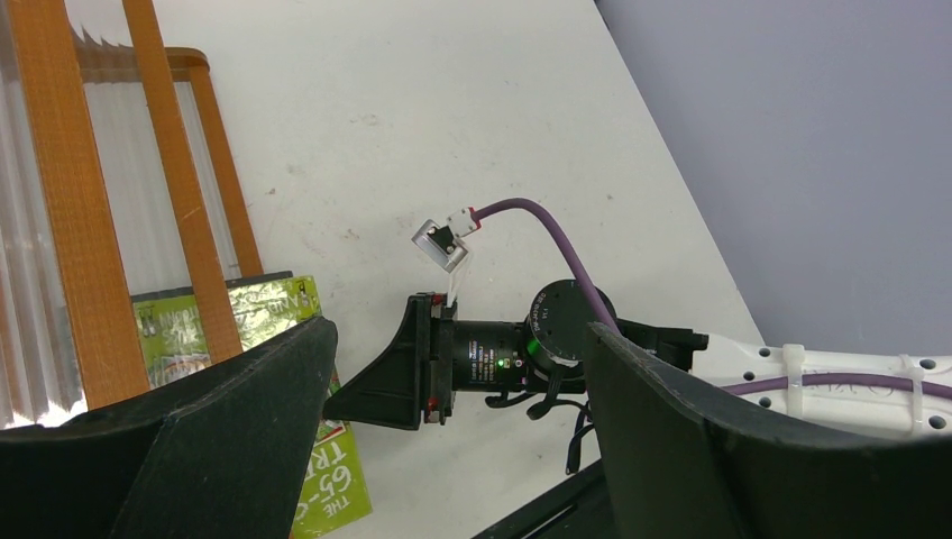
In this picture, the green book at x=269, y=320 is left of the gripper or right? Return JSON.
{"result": "left"}

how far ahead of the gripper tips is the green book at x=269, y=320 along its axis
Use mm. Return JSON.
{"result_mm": 132}

